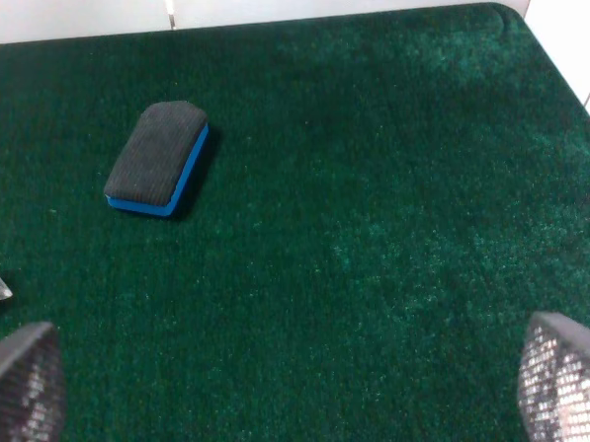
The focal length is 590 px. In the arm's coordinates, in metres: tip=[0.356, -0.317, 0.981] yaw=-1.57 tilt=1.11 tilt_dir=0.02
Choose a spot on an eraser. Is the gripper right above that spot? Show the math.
Eraser: at (156, 159)
Spot straight below the gripper: below the image
Offset right in the image ~ -0.107 m
Offset up in the image ~ 0.293 m
Image right, in the arm's axes = (cos(yaw), sin(yaw)) = (cos(-1.57), sin(-1.57)) = (0.001, -1.000)
Image up, in the arm's axes = (-sin(yaw), cos(yaw)) = (1.000, 0.001)
Move = offset right * image right + offset up * image up = -0.107 * (0.001, -1.000) + 0.293 * (1.000, 0.001) = (0.293, 0.107) m
New position = tip + move = (0.356, -0.317) + (0.293, 0.107) = (0.649, -0.210) m
Length of the move = sqrt(0.293**2 + 0.107**2) = 0.312 m
Lined up (within 0.02 m)? 0.312 >= 0.02, so no
